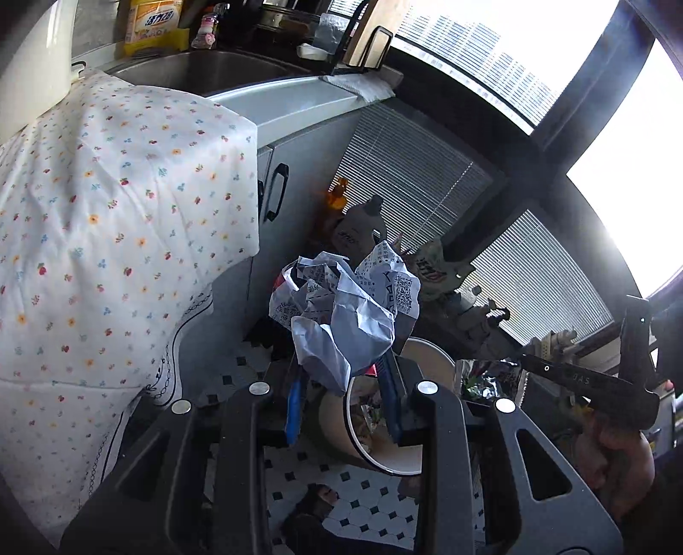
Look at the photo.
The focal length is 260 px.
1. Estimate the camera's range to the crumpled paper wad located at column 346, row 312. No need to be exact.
About 10 cm.
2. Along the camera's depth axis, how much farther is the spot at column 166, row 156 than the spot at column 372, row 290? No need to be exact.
About 4 cm.
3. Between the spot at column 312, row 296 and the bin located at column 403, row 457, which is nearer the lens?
The spot at column 312, row 296.
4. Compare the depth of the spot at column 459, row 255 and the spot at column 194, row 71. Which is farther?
The spot at column 459, row 255.
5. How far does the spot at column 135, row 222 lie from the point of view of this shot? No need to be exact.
About 15 cm.
